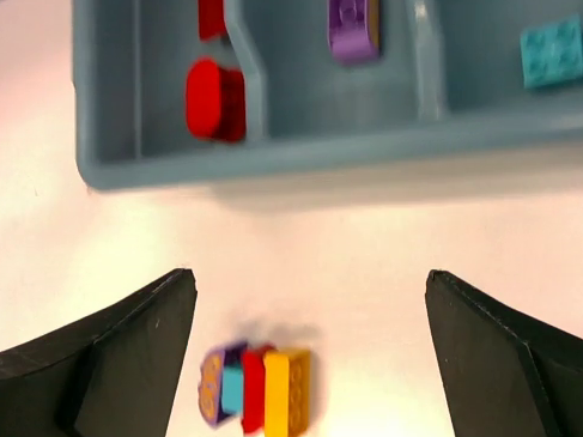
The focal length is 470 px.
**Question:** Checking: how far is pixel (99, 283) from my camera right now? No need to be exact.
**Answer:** 19 in

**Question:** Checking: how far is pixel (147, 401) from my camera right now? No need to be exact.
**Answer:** 4 in

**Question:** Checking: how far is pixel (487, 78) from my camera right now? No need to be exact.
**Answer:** 12 in

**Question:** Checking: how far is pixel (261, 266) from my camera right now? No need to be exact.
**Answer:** 15 in

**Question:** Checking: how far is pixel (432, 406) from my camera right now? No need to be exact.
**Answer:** 12 in

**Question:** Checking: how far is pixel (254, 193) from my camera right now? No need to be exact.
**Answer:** 15 in

